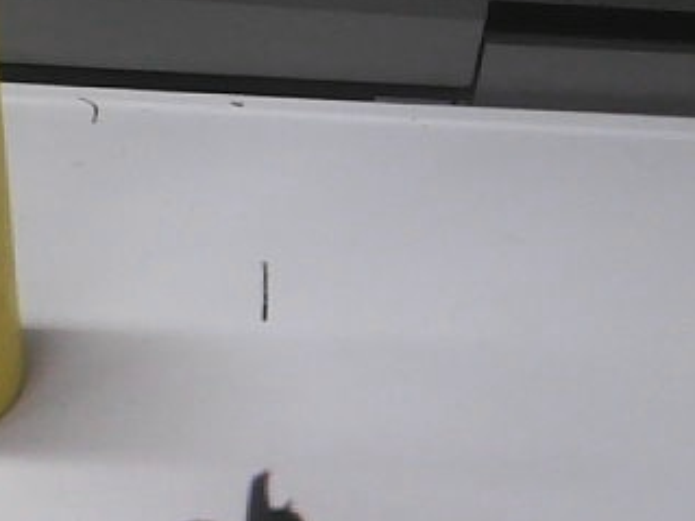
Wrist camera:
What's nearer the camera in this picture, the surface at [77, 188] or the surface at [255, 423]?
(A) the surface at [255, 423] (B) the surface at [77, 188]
(A) the surface at [255, 423]

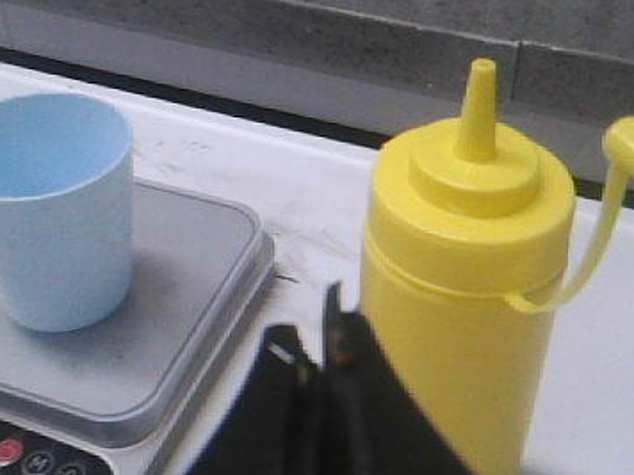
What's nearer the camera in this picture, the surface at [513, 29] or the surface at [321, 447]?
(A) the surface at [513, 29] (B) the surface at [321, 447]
(B) the surface at [321, 447]

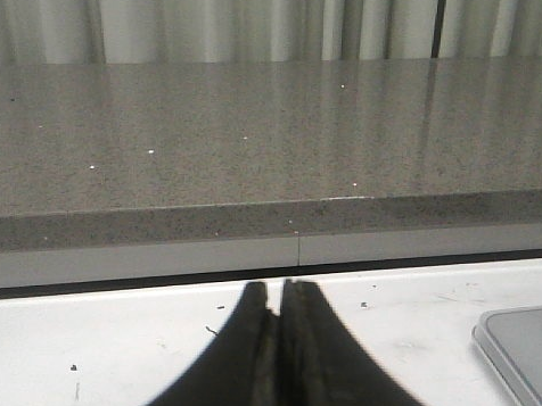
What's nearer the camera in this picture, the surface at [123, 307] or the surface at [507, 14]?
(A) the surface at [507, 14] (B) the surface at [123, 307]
(B) the surface at [123, 307]

